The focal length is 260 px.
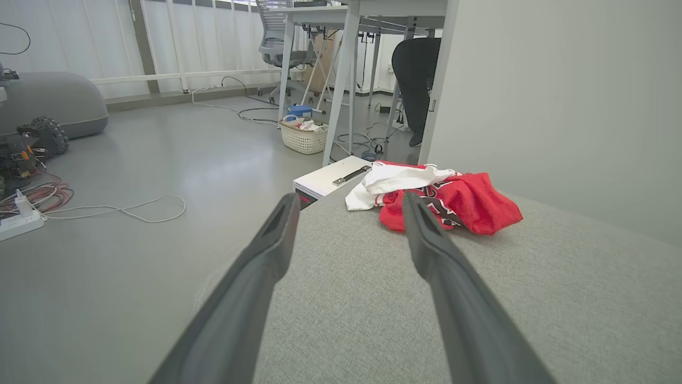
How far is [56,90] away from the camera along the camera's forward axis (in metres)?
1.34

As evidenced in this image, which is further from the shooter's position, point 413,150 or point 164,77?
point 164,77

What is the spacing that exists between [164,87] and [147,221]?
1.96 metres

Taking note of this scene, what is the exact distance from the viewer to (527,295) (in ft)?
0.87

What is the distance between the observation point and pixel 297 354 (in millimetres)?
228

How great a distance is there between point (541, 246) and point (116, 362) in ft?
2.69

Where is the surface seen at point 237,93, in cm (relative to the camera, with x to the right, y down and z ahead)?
(-113.4, -100.5, 284.2)

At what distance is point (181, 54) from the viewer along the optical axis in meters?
2.35

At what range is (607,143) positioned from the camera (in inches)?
20.64

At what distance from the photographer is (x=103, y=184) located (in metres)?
1.16

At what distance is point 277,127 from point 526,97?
1699 millimetres

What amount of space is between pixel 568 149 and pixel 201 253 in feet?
3.40

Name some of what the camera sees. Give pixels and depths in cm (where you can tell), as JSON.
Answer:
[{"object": "desk", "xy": [397, 6]}, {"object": "basket", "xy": [303, 140], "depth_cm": 145.7}, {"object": "person", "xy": [416, 70], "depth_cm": 135.5}]

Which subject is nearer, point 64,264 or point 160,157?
point 64,264

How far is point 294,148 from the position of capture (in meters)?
1.52

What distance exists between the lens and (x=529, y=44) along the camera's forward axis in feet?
1.82

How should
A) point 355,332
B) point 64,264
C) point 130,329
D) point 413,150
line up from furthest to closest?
point 413,150, point 64,264, point 130,329, point 355,332

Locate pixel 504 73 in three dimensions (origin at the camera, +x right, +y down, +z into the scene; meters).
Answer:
(0.392, -0.265, 0.608)
